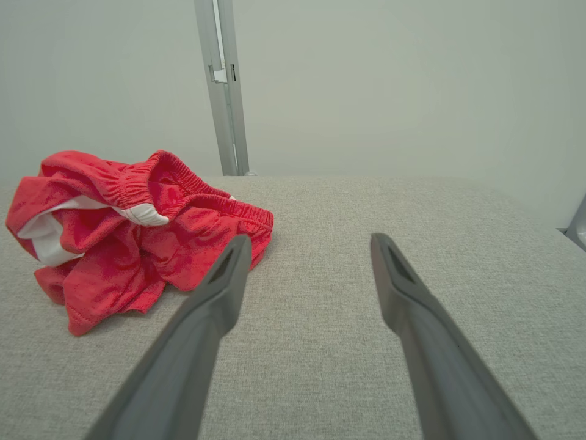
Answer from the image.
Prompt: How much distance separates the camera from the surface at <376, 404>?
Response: around 186 mm

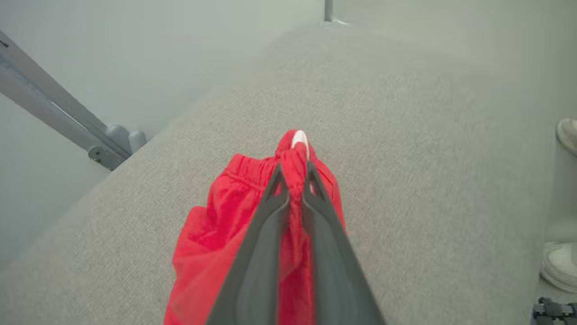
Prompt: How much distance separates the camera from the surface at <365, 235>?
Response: around 219 mm

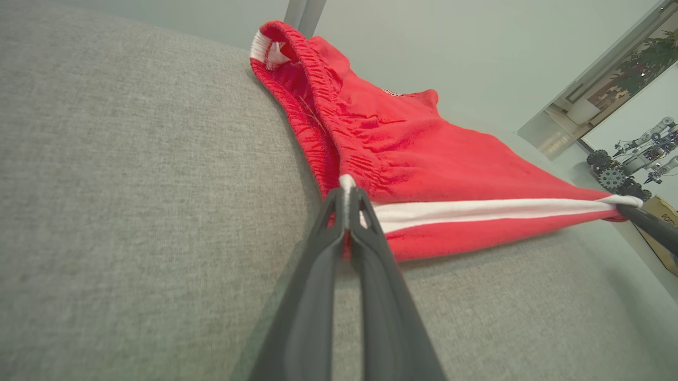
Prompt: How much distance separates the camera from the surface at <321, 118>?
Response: around 171 mm

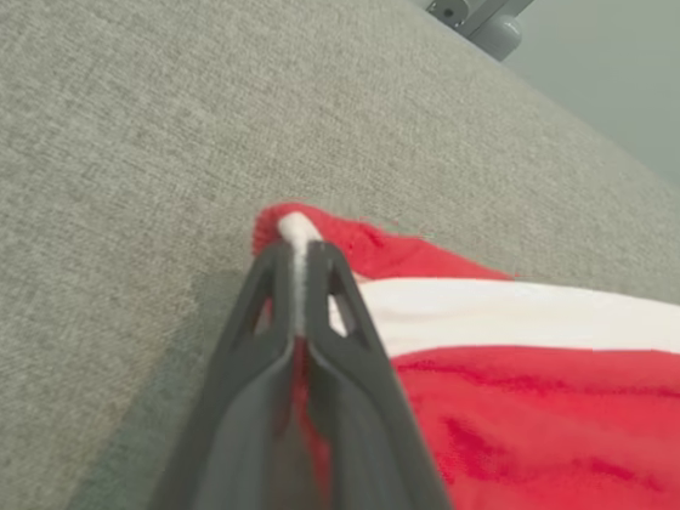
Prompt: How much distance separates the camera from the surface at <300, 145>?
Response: around 164 mm

